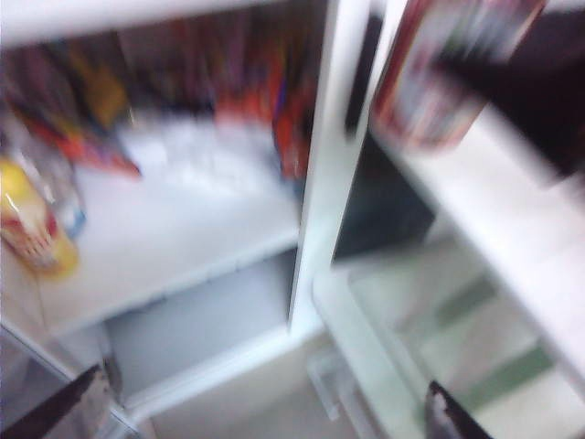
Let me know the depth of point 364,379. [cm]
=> 67.5 cm
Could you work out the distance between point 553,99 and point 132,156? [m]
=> 0.779 m
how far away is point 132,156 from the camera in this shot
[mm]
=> 817 mm
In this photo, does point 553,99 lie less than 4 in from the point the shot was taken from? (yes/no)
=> no
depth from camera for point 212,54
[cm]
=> 82.9 cm
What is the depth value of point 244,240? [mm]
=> 713 mm
